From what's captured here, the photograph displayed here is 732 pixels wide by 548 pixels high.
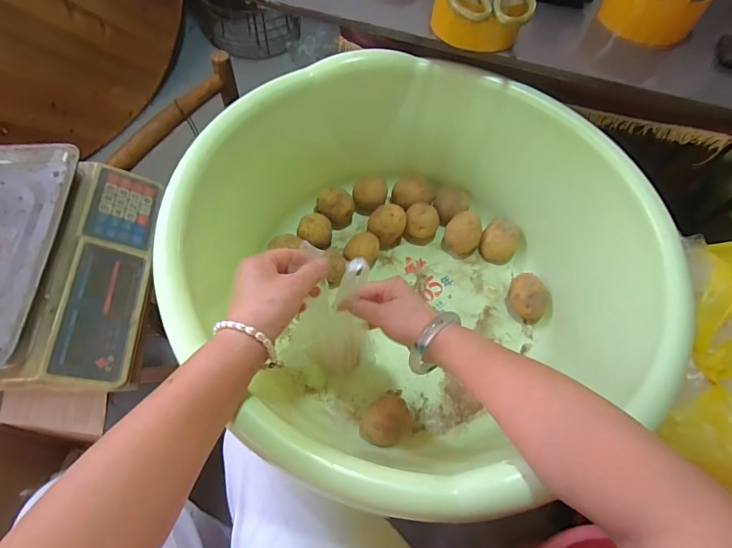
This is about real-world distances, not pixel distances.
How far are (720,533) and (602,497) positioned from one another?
2.32 inches

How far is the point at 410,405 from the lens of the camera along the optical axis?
56.2 centimetres

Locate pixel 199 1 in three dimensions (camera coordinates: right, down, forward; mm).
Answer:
(-584, -959, 1438)

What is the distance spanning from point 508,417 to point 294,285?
8.02 inches

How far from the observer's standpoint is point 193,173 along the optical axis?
46.7 centimetres

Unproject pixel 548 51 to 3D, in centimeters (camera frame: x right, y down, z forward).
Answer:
(32.2, -39.3, 72.2)

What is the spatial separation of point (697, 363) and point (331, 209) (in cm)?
52.9

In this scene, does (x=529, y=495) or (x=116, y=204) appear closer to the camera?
(x=529, y=495)

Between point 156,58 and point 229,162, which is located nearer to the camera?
point 229,162

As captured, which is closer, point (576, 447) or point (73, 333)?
point (576, 447)

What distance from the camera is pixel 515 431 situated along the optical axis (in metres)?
0.317

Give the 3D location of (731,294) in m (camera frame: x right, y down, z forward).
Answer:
(0.436, 0.024, 0.488)

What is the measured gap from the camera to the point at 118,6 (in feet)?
3.844

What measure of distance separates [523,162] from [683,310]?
0.326 metres

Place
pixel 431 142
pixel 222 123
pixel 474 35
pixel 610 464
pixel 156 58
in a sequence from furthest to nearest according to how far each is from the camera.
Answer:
pixel 156 58 → pixel 431 142 → pixel 474 35 → pixel 222 123 → pixel 610 464

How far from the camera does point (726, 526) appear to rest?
0.219m

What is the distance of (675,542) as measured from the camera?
0.218 meters

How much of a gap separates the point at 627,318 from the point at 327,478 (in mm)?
393

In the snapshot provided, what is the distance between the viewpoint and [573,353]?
0.559 metres

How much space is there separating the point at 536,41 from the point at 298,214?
522 millimetres

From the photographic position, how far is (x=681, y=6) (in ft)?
1.899

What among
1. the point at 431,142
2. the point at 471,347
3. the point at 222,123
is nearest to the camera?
the point at 471,347

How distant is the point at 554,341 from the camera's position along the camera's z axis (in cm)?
60.4
